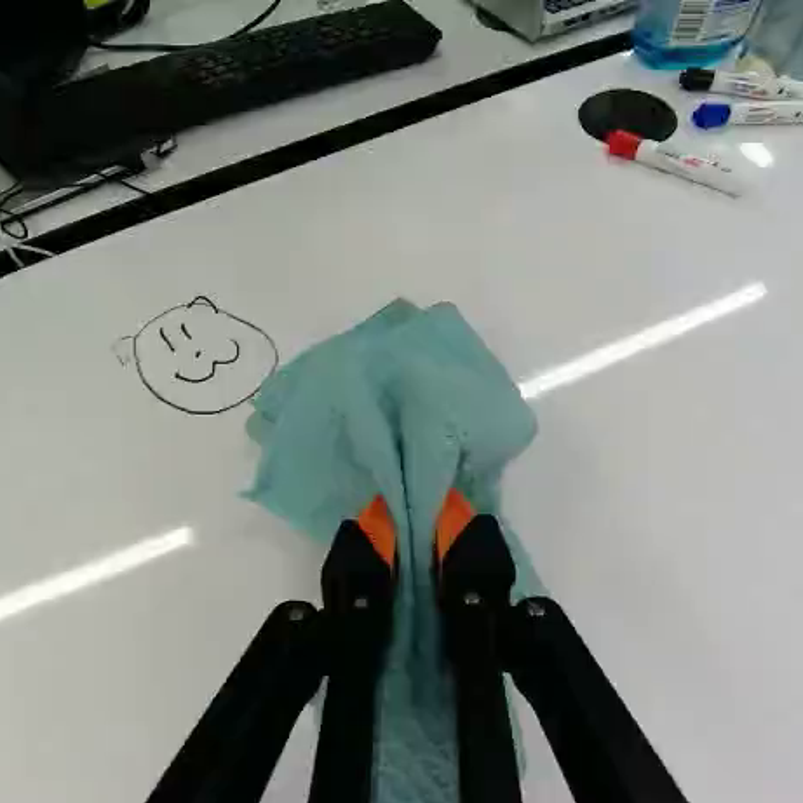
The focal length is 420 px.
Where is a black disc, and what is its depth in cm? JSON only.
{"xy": [634, 112], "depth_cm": 39.0}
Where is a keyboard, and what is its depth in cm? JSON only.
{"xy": [93, 122], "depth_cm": 39.0}
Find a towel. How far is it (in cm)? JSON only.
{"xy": [403, 410], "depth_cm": 17.1}
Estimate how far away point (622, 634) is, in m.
0.221
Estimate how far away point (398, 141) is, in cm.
39.5
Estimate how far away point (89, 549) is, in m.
0.255
